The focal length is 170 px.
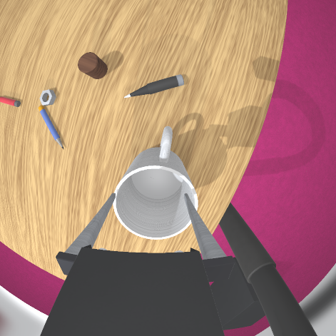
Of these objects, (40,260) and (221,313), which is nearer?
(40,260)

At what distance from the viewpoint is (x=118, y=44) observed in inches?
8.31

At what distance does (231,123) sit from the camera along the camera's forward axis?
25.4cm

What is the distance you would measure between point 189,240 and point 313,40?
6.587ft

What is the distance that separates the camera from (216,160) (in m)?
0.27

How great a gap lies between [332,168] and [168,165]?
6.974ft

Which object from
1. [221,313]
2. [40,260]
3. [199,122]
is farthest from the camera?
[221,313]

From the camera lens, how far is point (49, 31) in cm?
18.8

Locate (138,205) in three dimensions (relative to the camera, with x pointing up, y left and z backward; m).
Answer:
(-0.054, 0.042, -0.242)

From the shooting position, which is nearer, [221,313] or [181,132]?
[181,132]

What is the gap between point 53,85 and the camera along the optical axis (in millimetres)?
223

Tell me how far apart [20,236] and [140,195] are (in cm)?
39.2

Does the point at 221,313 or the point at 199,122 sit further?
the point at 221,313

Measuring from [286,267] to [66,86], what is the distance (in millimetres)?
2724

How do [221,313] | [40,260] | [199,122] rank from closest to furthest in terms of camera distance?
[199,122] → [40,260] → [221,313]

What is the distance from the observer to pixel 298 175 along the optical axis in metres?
1.25

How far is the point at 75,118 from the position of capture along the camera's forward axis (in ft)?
0.80

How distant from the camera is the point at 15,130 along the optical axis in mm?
240

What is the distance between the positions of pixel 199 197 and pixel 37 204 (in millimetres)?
337

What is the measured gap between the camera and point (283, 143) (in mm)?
1154

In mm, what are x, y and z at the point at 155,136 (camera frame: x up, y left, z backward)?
(49, 19, -257)

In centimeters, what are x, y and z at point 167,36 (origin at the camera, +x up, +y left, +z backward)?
(20.7, 0.0, -21.0)

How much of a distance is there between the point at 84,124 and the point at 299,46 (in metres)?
1.78
